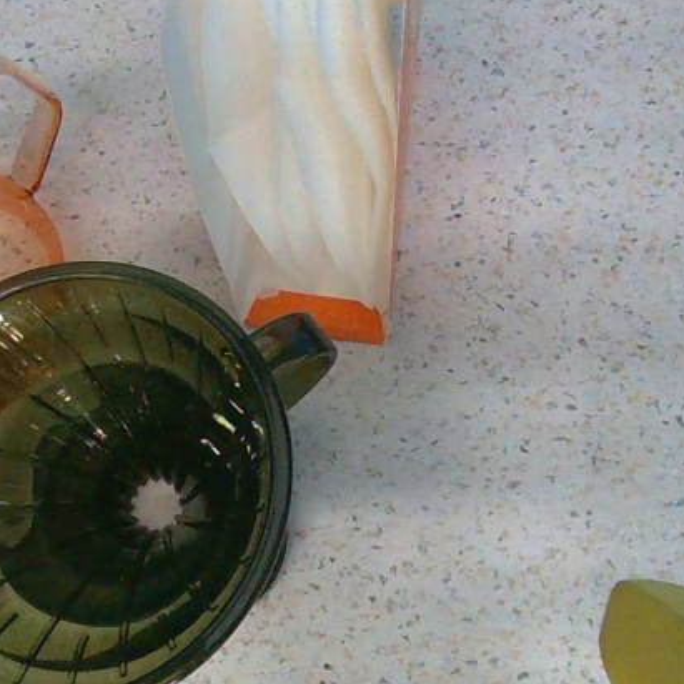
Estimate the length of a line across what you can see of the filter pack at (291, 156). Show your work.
Real size ≈ 6.5 cm
Endpoints: (187, 156), (403, 156)
Size in the image = 403 - 187 = 216 px
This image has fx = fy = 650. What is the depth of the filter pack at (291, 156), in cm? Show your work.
Distance = focal length · real size / size in the image = 650 · 6.5 / 216 = 19.6 cm
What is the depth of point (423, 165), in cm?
25.7
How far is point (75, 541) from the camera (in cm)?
20.0
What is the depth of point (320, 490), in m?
0.22
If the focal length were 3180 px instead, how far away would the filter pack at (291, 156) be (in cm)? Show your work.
Distance = focal length · real size / size in the image = 3180 · 6.5 / 216 = 95.7 cm
